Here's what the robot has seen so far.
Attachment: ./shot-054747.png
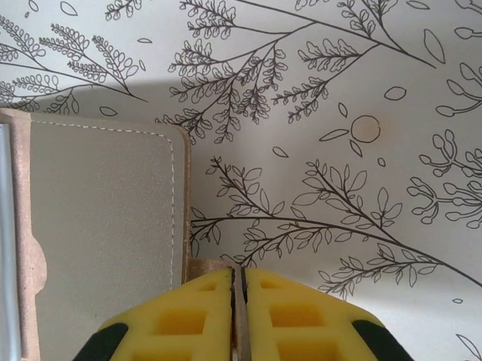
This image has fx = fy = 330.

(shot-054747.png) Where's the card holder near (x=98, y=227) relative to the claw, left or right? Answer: Left
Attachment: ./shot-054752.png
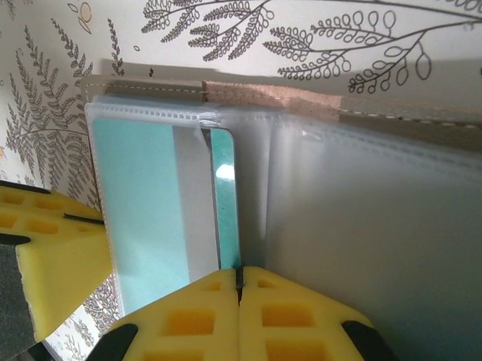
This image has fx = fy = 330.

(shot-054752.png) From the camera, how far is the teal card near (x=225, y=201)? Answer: 8.7 cm
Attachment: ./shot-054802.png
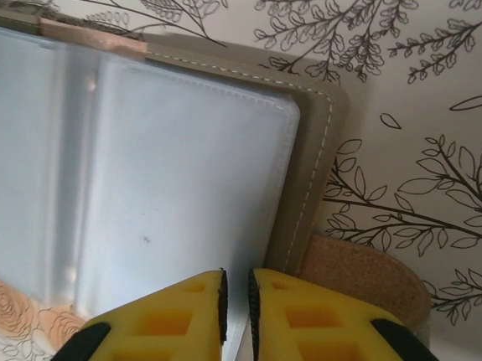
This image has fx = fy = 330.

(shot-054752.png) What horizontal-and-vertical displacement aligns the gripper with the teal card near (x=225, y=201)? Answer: 0.4 cm to the left and 2.5 cm up
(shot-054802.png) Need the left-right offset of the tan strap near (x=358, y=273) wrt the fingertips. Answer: 3.3 cm to the right
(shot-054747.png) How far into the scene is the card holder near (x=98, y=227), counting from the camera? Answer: 10.9 cm
